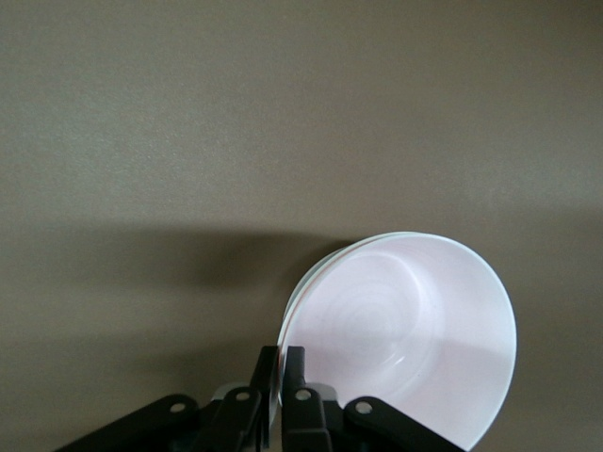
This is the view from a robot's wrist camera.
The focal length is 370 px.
Tell me the distance from the camera to the point at (220,167). Answer in centimeters.
18.6
distance from camera to the point at (164,241)? Answer in centimeters.
18.2
The point at (535,185) is how far from the camera? Answer in centimeters.
24.0
Which sits closer to the camera, the point at (348,134) or the point at (40,205), in this frame?
point at (40,205)
Say the depth of the point at (134,291). Answer in centimeters.
18.0
